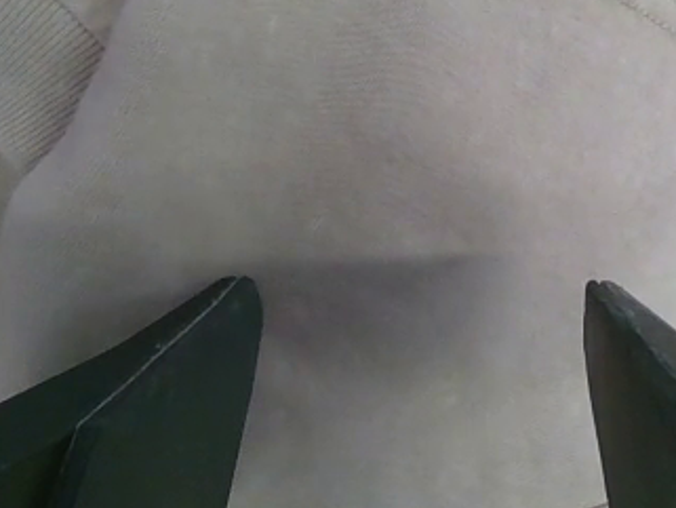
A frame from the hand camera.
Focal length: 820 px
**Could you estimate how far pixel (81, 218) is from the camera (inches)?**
approx. 5.6 inches

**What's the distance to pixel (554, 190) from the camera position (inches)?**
approx. 6.7 inches

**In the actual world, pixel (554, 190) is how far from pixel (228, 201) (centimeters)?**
approx. 6.8 centimeters

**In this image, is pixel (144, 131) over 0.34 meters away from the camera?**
no

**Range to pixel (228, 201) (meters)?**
approx. 0.150 meters

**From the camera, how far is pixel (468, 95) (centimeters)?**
approx. 15.7 centimeters

